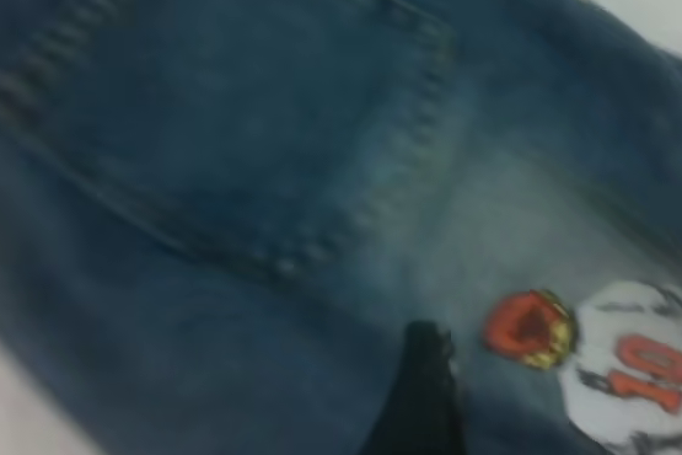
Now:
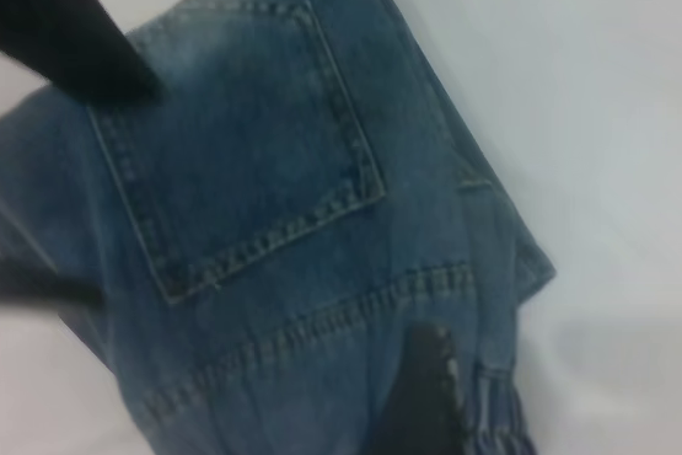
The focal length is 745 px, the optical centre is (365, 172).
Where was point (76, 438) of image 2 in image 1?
out of view
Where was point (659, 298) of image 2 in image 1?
out of view
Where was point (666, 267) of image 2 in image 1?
out of view
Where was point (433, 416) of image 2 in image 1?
on the gripper
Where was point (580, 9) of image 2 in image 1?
out of view
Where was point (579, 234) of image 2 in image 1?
out of view
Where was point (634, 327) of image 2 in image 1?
out of view
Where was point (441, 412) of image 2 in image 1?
on the gripper
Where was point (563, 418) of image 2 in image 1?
out of view
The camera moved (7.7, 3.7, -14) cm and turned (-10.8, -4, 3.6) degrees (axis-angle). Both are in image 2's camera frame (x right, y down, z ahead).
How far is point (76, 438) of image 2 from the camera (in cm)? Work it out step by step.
Match in image 1: out of view, so can't triangulate
Depth by eye: about 37.6 cm
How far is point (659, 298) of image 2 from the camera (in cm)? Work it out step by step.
Match in image 1: out of view, so can't triangulate
Depth by eye: about 35.2 cm
